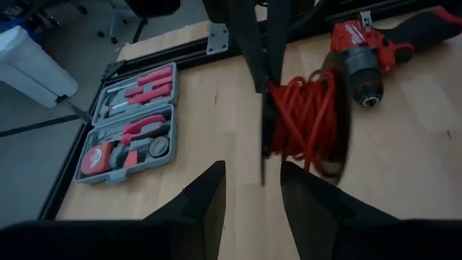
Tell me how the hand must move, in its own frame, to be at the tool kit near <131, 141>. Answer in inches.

7.9 in left / 4.4 in down / 12.1 in forward

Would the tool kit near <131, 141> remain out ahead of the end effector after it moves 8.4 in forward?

yes

